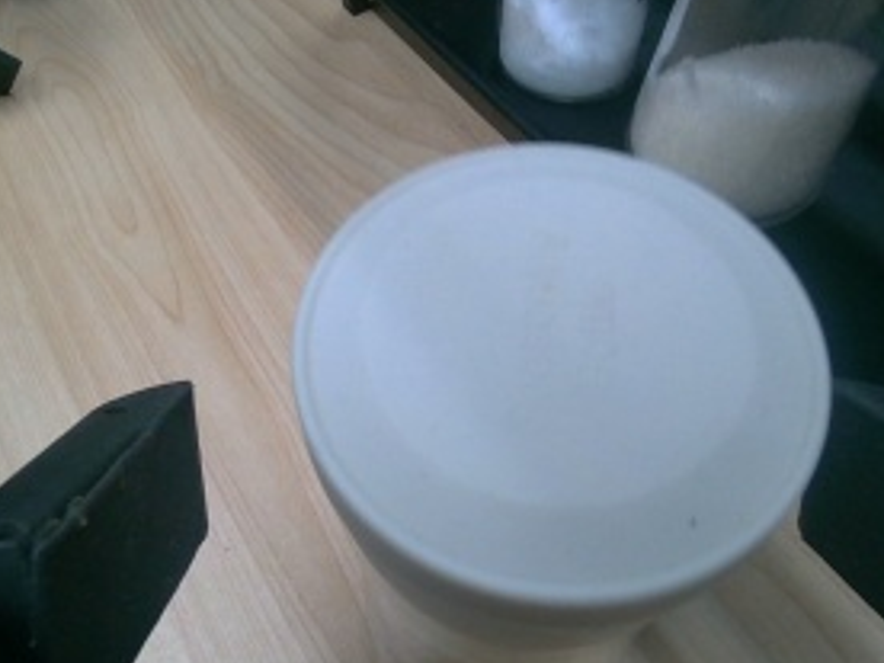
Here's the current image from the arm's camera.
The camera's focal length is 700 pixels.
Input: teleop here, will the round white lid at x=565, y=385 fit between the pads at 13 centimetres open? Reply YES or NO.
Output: YES
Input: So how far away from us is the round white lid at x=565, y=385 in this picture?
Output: Estimated at 70 millimetres.
